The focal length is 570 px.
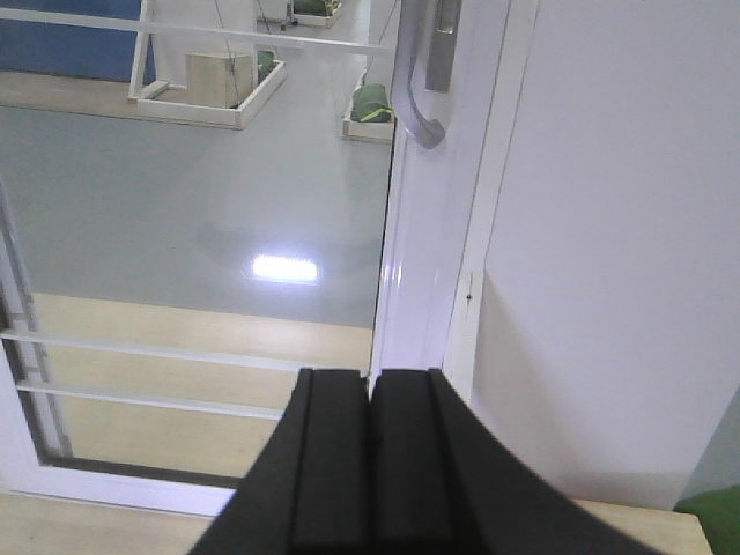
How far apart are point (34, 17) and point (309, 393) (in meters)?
0.700

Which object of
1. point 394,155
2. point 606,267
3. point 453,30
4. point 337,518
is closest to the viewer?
point 337,518

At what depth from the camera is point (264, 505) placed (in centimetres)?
7.6

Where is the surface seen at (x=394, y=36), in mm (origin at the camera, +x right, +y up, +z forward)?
(32, 241, 623)

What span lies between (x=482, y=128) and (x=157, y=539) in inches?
35.06

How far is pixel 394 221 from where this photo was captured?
72.5 centimetres

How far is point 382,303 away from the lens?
2.582ft

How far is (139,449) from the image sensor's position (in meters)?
1.018

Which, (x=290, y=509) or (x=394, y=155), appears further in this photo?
(x=394, y=155)

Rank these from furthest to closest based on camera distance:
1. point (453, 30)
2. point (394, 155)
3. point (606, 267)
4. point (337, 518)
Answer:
point (606, 267) → point (394, 155) → point (453, 30) → point (337, 518)

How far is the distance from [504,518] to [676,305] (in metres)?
0.801

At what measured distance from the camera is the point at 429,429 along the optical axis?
0.094 metres

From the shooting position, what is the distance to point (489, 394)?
85.4 cm

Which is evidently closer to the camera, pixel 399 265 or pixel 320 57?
pixel 320 57

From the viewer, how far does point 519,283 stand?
0.763 metres

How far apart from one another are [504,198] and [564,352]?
0.258 meters

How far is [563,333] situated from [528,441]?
0.672 ft

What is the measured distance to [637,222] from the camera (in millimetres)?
712

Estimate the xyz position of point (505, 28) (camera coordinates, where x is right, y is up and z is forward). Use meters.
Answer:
(0.151, 0.247, 0.618)

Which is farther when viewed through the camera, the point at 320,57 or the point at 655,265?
the point at 655,265

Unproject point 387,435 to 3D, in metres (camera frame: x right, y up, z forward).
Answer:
(0.004, -0.028, 0.091)

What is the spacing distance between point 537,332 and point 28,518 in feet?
3.114

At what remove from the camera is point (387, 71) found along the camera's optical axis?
2.108 feet
